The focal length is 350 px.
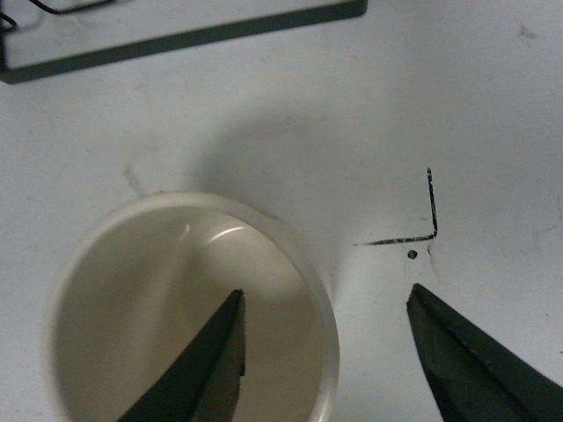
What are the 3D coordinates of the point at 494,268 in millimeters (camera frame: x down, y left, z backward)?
(26, -103, -168)

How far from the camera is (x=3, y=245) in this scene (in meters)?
0.211

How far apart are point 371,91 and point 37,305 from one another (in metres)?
0.226

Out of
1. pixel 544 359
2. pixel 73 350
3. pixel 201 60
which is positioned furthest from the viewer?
pixel 201 60

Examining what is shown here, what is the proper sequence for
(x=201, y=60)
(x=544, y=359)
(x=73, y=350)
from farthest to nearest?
(x=201, y=60) → (x=544, y=359) → (x=73, y=350)

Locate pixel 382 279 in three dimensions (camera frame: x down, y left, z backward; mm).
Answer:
(32, -50, -176)

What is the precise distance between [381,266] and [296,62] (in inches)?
4.58

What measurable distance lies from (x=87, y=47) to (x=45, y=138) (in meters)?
0.059

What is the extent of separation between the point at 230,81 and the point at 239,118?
2.2 cm

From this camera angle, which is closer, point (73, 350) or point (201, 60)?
point (73, 350)

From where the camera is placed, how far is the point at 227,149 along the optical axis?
0.190m

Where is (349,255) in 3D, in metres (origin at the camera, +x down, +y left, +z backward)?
(0.021, -0.034, -0.179)

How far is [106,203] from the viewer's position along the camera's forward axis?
0.656 ft

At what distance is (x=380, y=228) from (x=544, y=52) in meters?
0.116

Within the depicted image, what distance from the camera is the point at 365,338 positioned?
0.176 metres

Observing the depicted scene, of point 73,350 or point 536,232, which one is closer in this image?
point 73,350

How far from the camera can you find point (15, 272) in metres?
0.209

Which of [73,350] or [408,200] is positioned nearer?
[73,350]

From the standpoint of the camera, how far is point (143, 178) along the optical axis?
0.647 feet

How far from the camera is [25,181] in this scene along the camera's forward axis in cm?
20.9

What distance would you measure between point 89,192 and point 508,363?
0.210 metres

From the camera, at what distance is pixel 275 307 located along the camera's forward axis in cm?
17.4

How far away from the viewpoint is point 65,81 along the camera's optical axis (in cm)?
20.8
